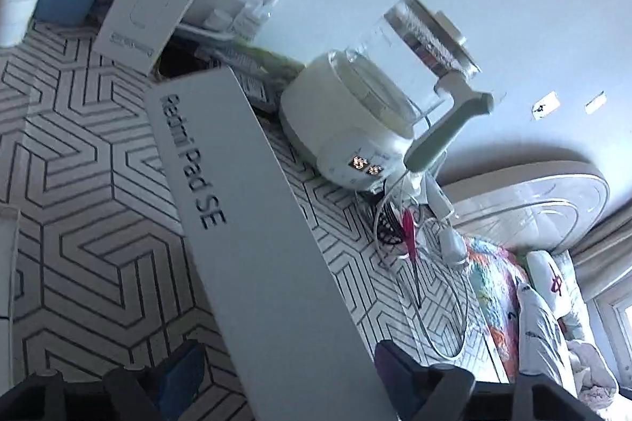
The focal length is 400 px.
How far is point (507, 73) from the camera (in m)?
0.686
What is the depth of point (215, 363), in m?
0.281
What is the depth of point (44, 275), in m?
0.229
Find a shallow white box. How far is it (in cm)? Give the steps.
Pixel: (303, 363)
Endpoints: (209, 298), (319, 250)
Size in the image = sqrt((319 - 209)^2 + (298 - 250)^2) = 120 px
Physical size: about 4.0 cm
Depth = focal length * physical size / size in the image = 400 * 4.0 / 120 = 13.3 cm
